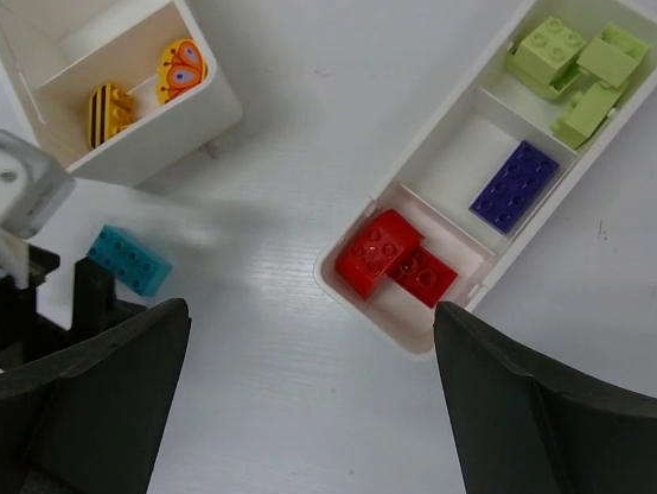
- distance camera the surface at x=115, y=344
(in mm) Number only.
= 103
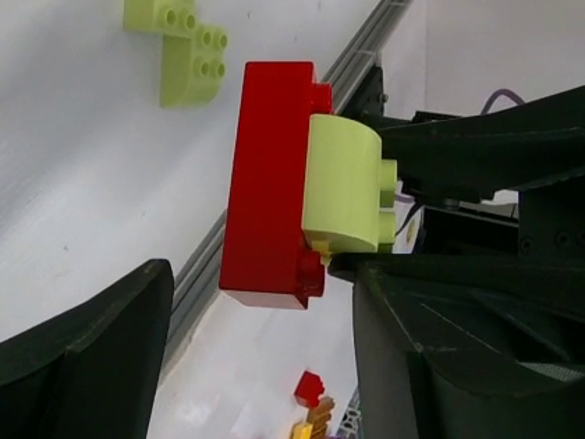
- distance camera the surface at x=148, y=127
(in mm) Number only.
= 299
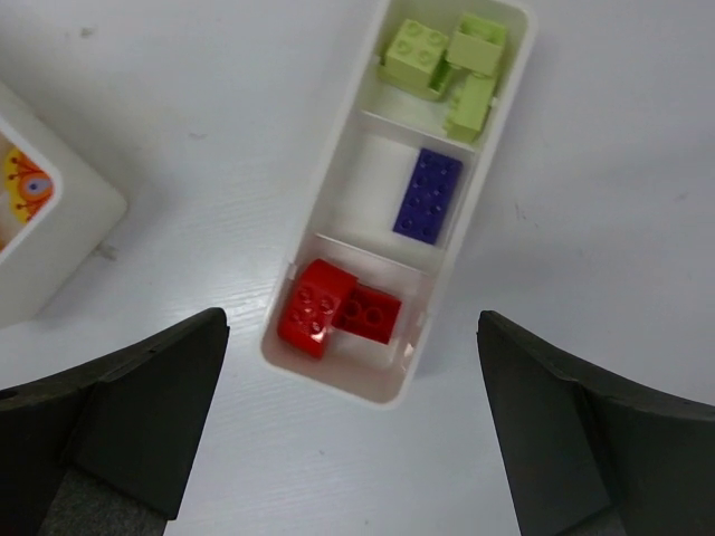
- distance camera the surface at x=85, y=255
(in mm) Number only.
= 319
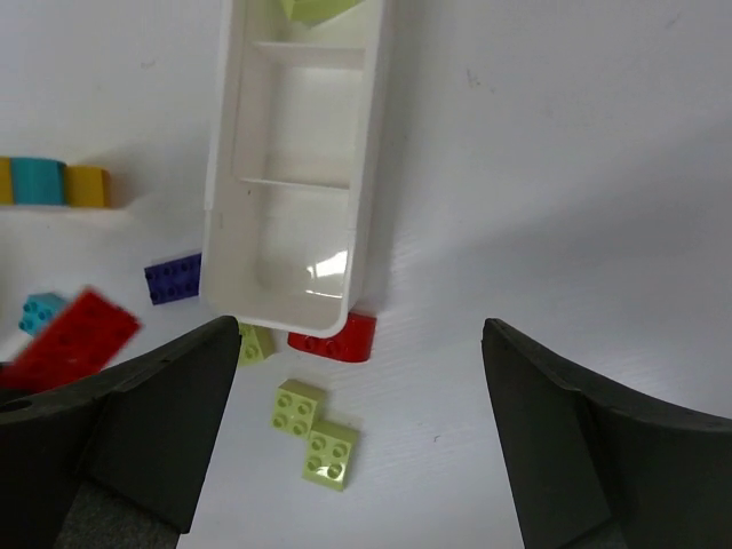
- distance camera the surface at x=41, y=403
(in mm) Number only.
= 79
